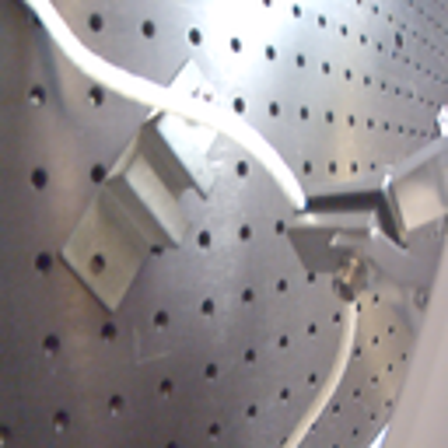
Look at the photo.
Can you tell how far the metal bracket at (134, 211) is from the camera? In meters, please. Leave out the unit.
0.138

